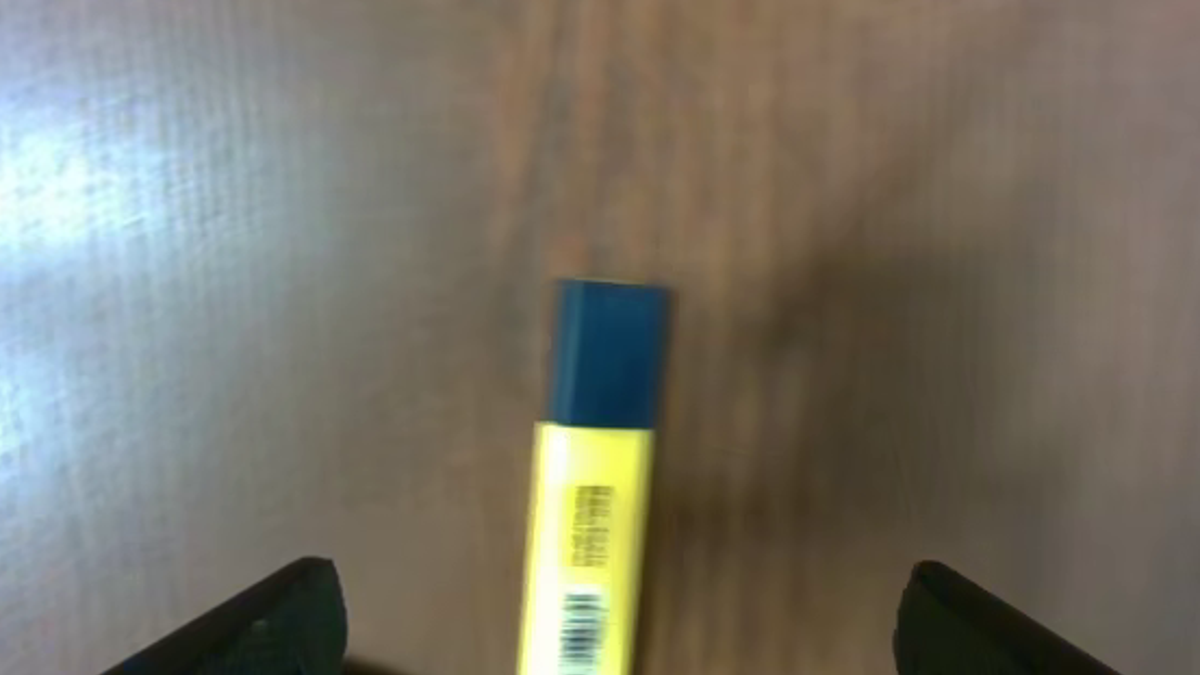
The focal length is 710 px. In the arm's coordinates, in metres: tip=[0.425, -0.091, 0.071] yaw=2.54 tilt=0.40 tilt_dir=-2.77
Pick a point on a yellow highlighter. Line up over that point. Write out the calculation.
Yellow highlighter: at (591, 545)
Spot straight below the gripper: (542, 460)
Offset right in the image ~ 0.011 m
Offset up in the image ~ -0.020 m
Image right, in the arm's axes = (cos(yaw), sin(yaw)) = (cos(2.54), sin(2.54)) = (-0.824, 0.566)
Image up, in the arm's axes = (-sin(yaw), cos(yaw)) = (-0.566, -0.824)
Move = offset right * image right + offset up * image up = 0.011 * (-0.824, 0.566) + (-0.020) * (-0.566, -0.824) = (0.002, 0.023) m
New position = tip + move = (0.425, -0.091) + (0.002, 0.023) = (0.427, -0.068) m
Distance to move = sqrt(0.002**2 + 0.023**2) = 0.023 m
Lined up to begin with (within 0.02 m)? 0.023 >= 0.02, so no
